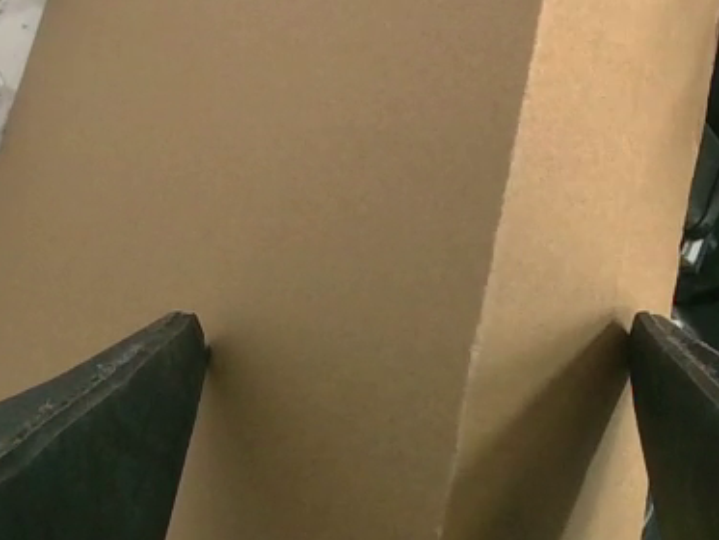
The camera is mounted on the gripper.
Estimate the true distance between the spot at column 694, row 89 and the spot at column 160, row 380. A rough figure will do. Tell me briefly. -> About 4 in.
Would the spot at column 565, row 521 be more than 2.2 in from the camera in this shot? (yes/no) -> Yes
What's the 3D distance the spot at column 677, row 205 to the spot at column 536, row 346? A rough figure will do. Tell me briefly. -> Roughly 2 in in a straight line.
